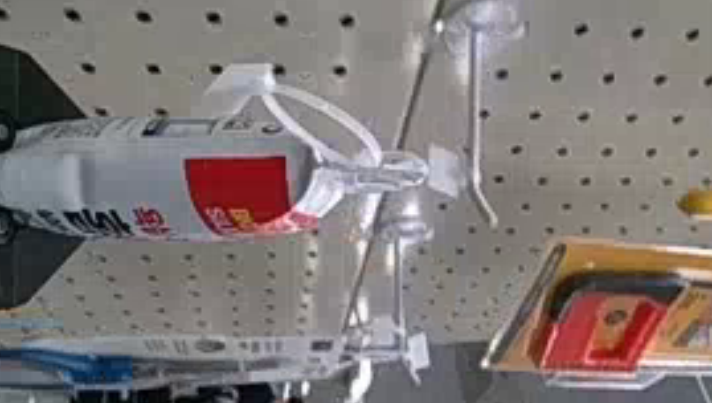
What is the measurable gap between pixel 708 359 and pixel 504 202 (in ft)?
0.60

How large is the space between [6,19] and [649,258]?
13.47 inches

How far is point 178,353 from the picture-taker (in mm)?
321

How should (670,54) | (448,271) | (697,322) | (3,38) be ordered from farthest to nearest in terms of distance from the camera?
(448,271), (697,322), (670,54), (3,38)

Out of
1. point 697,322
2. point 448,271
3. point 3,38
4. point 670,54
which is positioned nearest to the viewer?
point 3,38

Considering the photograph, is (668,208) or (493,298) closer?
(668,208)

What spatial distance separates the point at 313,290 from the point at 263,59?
0.787 feet

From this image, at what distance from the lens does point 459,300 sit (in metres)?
0.50

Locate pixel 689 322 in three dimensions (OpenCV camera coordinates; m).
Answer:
(0.213, 0.077, 0.379)

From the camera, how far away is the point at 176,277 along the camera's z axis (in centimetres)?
42.5

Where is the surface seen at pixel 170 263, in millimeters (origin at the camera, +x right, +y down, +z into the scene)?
(-134, 45, 410)

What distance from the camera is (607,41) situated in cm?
27.5

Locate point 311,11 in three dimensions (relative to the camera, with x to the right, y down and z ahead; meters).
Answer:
(-0.020, -0.082, 0.244)

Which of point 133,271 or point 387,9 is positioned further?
point 133,271

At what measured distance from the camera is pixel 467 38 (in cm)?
26.1

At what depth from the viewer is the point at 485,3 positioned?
0.25 m

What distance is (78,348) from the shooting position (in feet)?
1.03

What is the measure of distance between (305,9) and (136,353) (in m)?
0.21

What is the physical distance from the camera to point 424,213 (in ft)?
1.26

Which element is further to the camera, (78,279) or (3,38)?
(78,279)

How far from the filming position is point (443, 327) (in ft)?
1.79

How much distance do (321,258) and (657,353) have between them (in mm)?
237

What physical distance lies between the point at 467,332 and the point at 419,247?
0.18 meters
